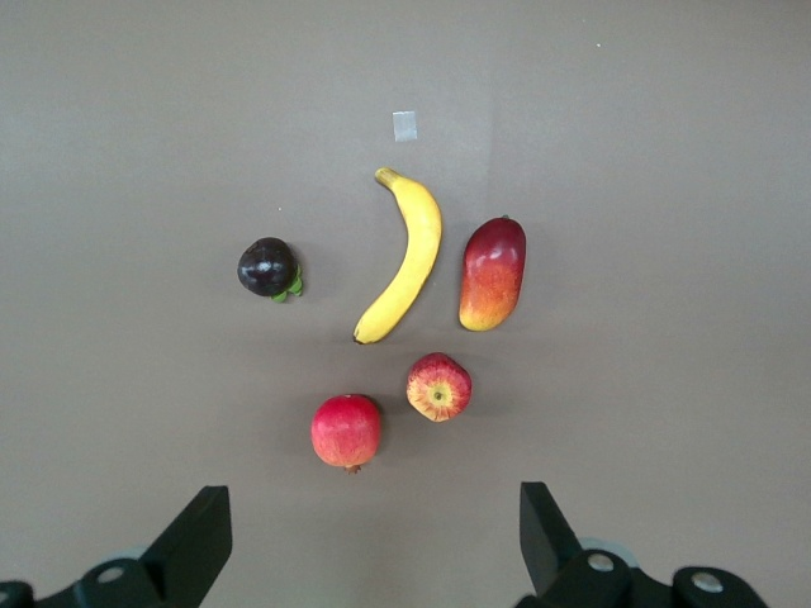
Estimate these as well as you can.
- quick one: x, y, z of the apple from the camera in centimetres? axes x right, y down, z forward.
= (3.1, 8.1, 50.8)
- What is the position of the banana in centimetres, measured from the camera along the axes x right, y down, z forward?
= (0.1, -5.1, 51.5)
